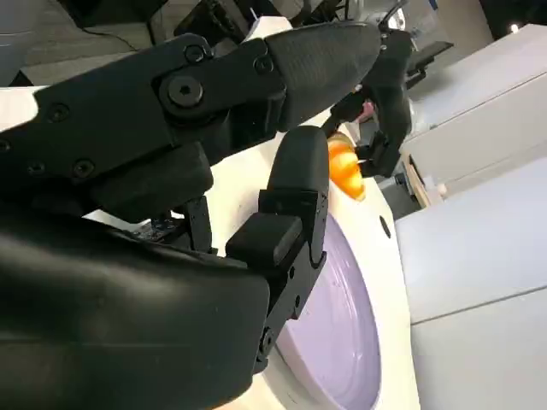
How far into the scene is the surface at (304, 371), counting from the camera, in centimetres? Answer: 21.8cm
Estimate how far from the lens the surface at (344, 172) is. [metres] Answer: 0.447m
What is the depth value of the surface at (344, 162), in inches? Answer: 17.4in
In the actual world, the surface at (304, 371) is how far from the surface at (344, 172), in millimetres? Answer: 286mm
